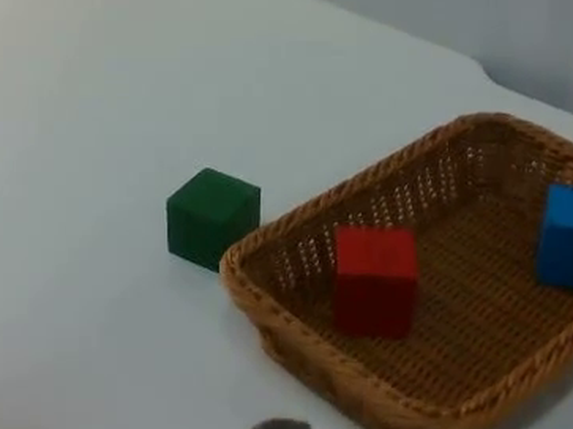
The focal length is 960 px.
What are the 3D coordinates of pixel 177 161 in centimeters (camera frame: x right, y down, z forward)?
(-9.0, -4.4, 79.2)

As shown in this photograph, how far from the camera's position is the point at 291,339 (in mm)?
552

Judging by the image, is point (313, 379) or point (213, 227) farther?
point (213, 227)

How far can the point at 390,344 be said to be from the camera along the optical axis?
24.32 inches

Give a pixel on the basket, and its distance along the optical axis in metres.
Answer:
(318, 357), 0.538 metres

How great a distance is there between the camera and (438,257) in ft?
2.265

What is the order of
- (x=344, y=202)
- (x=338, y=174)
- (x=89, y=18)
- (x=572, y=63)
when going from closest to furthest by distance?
(x=344, y=202), (x=338, y=174), (x=572, y=63), (x=89, y=18)

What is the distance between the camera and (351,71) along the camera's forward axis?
36.28 inches

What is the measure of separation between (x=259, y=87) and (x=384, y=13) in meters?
0.182

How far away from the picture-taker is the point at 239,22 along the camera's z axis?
0.997 m

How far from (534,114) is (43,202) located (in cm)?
43.5

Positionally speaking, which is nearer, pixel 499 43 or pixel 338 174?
pixel 338 174

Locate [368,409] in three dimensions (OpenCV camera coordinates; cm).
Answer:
(4.6, 11.0, 54.3)

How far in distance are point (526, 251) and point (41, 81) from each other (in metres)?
0.466

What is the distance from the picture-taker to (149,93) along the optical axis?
87.8 cm

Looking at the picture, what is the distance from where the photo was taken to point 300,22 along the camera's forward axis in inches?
39.43

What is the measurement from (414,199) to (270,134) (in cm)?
17.2

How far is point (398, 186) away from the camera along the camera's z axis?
692mm
